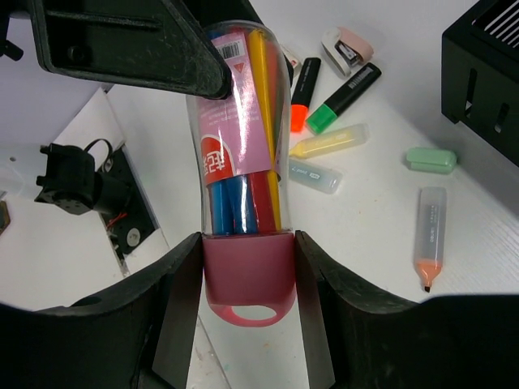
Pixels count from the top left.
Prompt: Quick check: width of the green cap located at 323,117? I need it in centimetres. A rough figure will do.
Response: about 3 centimeters

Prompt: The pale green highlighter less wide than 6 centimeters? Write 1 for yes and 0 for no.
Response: 1

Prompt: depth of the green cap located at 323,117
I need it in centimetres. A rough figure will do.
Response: about 39 centimeters

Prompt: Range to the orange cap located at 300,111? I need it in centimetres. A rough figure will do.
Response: about 41 centimeters

